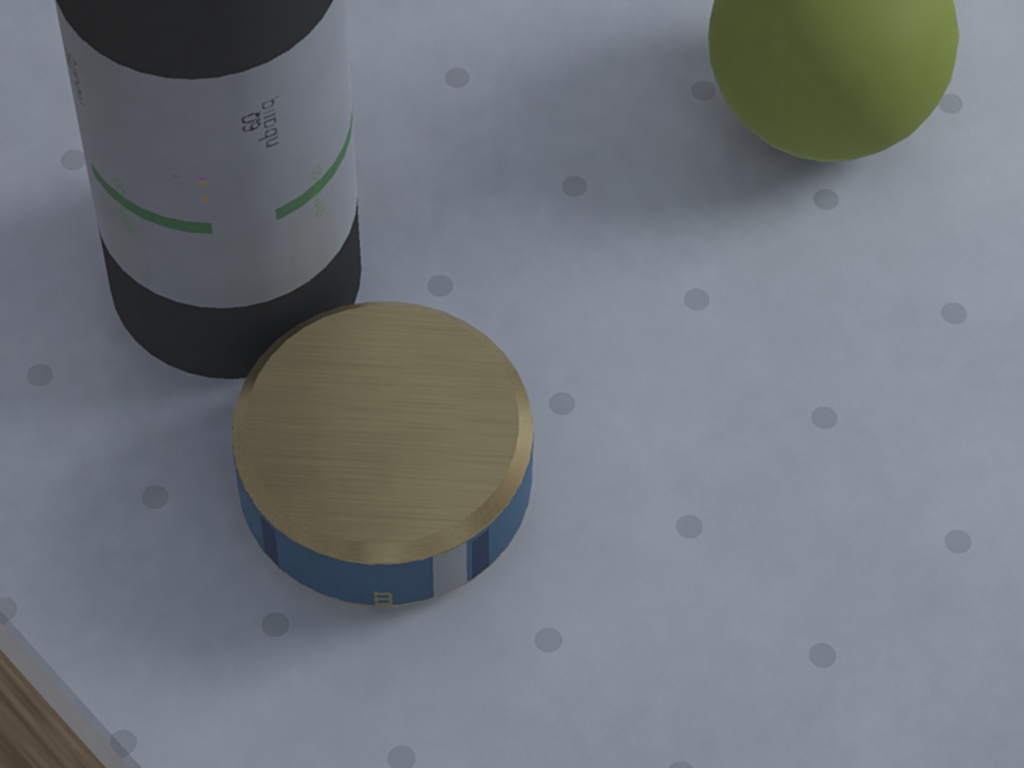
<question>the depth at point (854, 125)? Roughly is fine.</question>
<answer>about 92 centimeters</answer>
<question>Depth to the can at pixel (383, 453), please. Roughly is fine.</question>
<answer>about 87 centimeters</answer>
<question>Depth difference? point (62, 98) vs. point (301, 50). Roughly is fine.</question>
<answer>about 17 centimeters</answer>
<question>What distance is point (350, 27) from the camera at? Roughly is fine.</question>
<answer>about 99 centimeters</answer>
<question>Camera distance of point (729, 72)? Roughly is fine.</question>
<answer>about 93 centimeters</answer>
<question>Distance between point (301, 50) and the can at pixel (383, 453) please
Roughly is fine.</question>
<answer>about 13 centimeters</answer>
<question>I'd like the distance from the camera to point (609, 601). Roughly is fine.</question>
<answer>about 89 centimeters</answer>
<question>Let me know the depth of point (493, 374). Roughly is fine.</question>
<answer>about 88 centimeters</answer>
